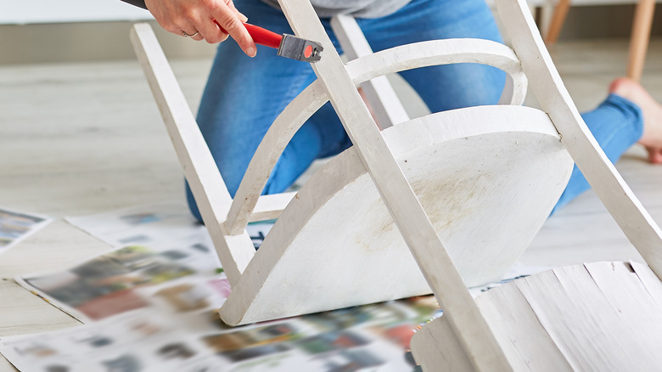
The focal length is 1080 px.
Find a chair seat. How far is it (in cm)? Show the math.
Position in the image: (450, 190)
Edges: (221, 310), (559, 144)
Span in the image = sqrt((559 - 221)^2 + (310 - 144)^2) = 377 px
Real span: about 42.5 cm
Depth = focal length * real span / span in the image = 1080 * 42.5 / 377 = 121.8 cm
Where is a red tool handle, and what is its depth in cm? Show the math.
Position in the image: (260, 35)
Edges: (214, 19), (279, 42)
Span in the image = sqrt((279 - 214)^2 + (42 - 19)^2) = 69 px
Real span: about 7.1 cm
Depth = focal length * real span / span in the image = 1080 * 7.1 / 69 = 111.1 cm
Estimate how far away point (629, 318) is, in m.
1.048
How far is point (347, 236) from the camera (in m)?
1.216
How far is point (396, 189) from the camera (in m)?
1.043
